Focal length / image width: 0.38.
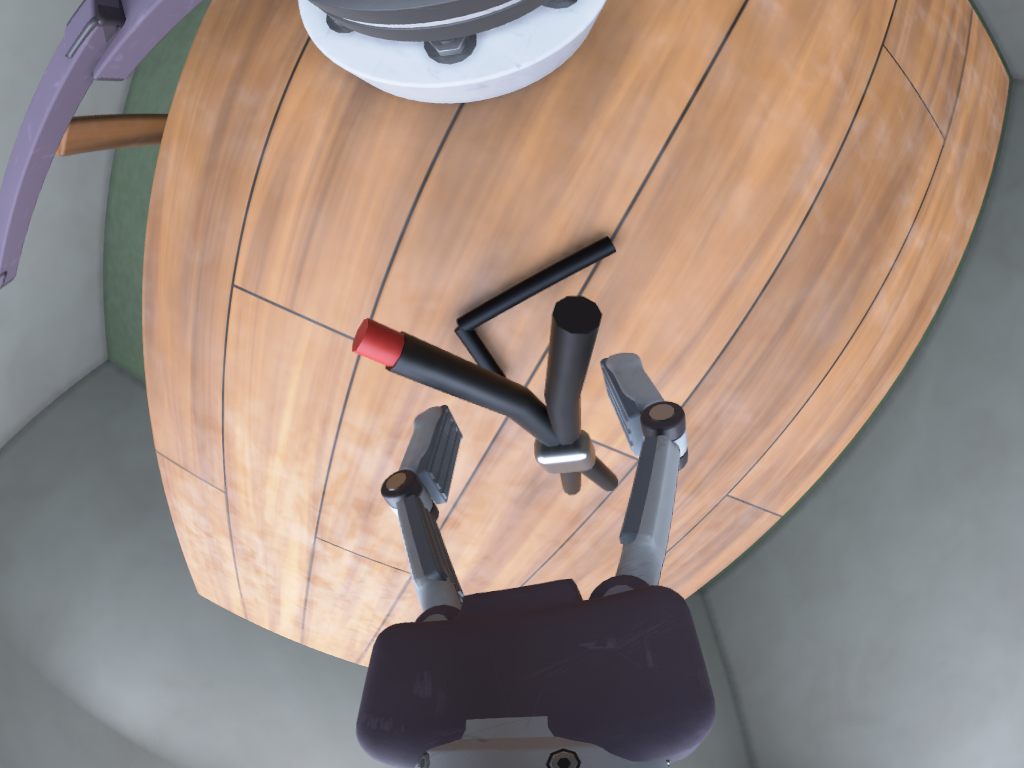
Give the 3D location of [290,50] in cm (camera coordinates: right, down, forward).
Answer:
(-14.5, -21.8, 16.0)

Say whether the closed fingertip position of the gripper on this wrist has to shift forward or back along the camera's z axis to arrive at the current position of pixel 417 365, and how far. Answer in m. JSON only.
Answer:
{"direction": "back", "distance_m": 0.026}

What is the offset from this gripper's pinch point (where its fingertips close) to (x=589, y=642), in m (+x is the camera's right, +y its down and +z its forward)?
(0.005, 0.024, -0.084)

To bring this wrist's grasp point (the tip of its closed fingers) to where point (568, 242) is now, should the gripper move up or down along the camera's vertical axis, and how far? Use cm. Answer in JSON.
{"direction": "up", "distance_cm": 10.0}

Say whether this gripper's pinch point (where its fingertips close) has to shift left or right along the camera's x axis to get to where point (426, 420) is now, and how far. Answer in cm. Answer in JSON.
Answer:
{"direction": "left", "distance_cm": 3.5}

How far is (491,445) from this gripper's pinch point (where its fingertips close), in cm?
18.6

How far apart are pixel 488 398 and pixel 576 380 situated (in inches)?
1.11

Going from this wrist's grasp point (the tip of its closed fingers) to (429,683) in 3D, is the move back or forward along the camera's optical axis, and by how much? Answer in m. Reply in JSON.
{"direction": "back", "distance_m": 0.083}

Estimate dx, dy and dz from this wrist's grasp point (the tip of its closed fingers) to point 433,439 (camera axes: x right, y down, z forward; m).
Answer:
(-0.031, 0.006, -0.006)

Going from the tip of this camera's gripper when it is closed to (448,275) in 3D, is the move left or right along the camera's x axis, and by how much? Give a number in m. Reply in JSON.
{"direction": "left", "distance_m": 0.046}

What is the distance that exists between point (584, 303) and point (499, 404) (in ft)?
0.15

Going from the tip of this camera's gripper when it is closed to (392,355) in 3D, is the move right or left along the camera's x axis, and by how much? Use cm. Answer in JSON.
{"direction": "left", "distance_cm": 3.7}

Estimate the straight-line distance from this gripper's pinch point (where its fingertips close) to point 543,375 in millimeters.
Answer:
151

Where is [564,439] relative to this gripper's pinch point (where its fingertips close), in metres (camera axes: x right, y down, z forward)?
(0.015, 0.010, 0.019)

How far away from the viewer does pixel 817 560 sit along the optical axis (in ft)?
4.13

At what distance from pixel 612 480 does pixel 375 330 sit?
171mm

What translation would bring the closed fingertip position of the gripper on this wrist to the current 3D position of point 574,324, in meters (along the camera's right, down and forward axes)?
(0.009, -0.025, -0.040)

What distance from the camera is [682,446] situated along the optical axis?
9.4 cm

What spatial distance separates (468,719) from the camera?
0.129 feet

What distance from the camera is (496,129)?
0.647ft
